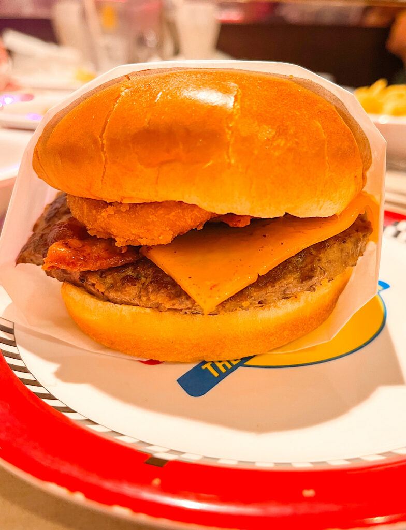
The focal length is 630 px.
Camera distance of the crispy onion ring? ~20.2 cm
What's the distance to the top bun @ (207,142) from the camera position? ~18.3 cm
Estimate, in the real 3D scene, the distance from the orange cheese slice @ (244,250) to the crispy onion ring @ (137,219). ~3.6 cm
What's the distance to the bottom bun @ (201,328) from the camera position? ~20.9 cm
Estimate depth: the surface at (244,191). ~18.7 cm
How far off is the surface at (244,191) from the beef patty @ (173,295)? ~4.2 cm
